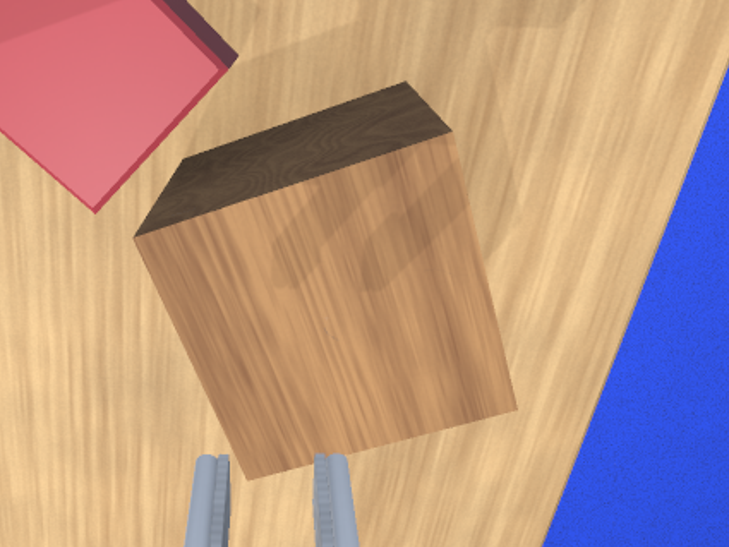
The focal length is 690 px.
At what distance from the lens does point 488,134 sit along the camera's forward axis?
18.2cm

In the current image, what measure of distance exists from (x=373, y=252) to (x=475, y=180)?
0.07m

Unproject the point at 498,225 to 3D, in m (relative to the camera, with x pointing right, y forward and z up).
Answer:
(0.035, 0.191, 0.013)

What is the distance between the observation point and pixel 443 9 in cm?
16.9

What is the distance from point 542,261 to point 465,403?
6.8 cm

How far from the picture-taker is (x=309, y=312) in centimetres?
13.1

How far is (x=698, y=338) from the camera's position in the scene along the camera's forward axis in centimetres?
131.9

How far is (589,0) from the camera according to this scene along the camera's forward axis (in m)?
0.17

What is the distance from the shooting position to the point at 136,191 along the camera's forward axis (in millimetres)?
179

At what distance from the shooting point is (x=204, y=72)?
14.3 cm

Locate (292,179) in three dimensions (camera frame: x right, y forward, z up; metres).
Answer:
(-0.013, 0.125, 0.017)

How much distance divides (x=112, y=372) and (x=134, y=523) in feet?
0.20

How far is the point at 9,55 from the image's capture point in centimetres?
13.8

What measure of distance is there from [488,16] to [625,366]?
1.27 m
